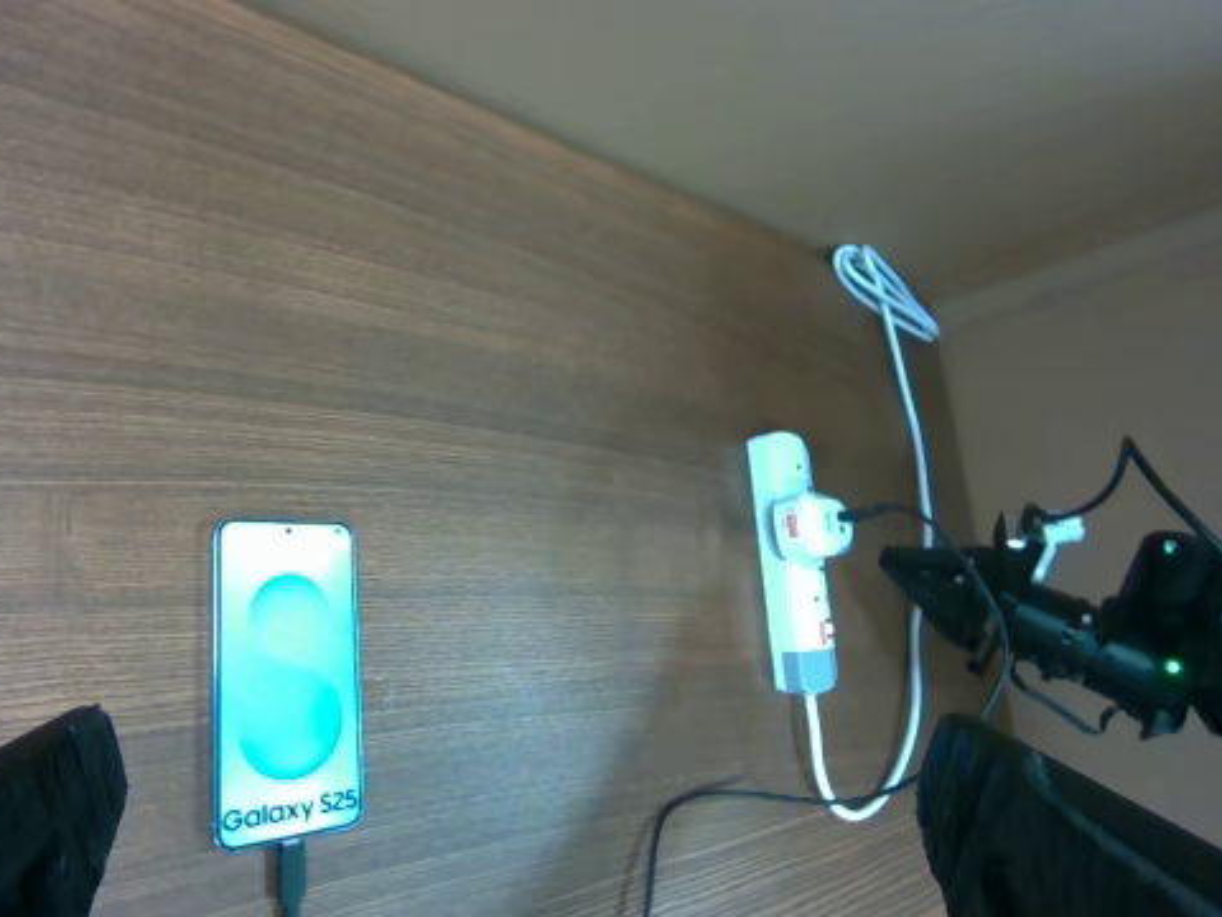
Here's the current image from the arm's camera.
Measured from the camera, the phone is 38.3 cm away.
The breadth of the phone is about 6.7 cm.
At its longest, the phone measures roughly 14.2 cm.
